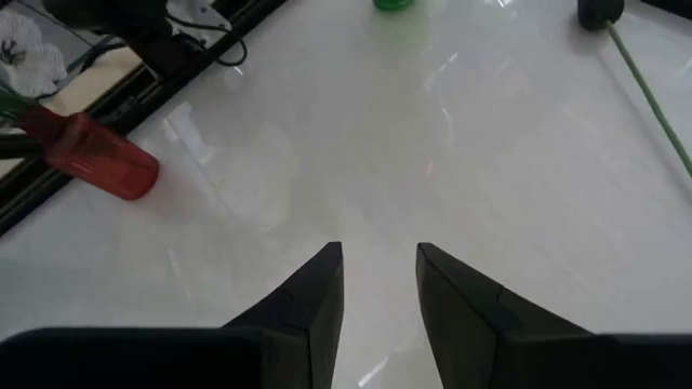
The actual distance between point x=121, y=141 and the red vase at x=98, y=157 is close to three centimetres.
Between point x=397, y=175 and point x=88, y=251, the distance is thirty-five centimetres.
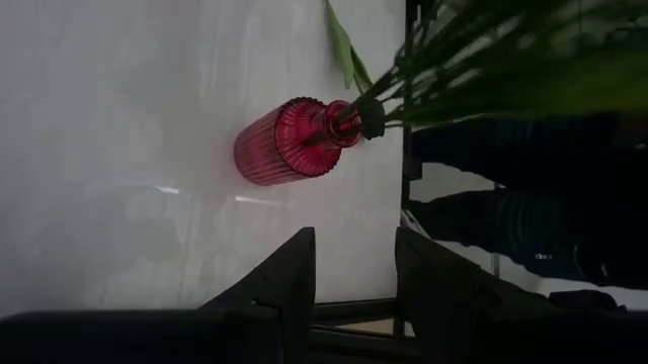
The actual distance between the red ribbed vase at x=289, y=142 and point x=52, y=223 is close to seventeen centimetres.
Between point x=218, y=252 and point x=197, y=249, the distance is two centimetres.
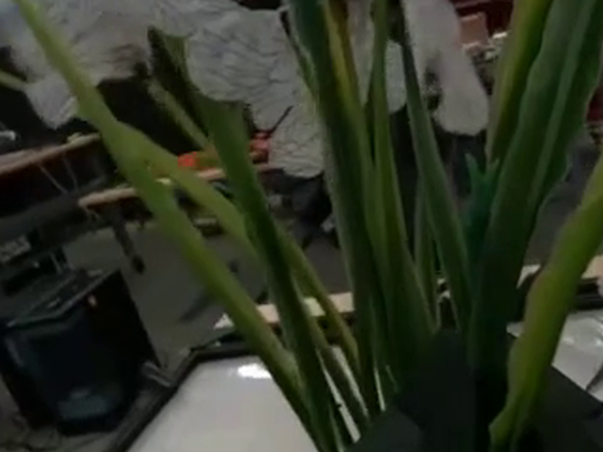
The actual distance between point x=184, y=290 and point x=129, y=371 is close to one hundred twenty-one centimetres.
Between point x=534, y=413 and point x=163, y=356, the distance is three hundred twenty-three centimetres.
